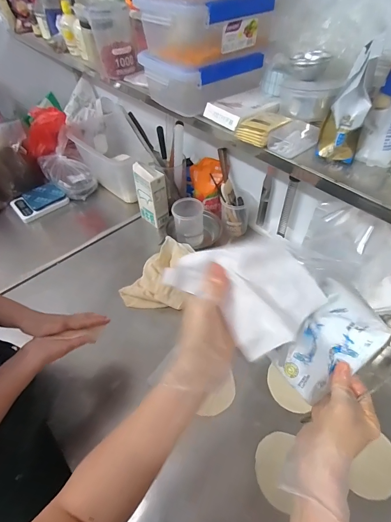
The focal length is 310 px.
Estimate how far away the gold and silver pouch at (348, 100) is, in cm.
48.0
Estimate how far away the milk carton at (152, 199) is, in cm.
102.7
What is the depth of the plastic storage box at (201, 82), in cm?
67.0
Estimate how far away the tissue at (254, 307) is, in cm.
34.8
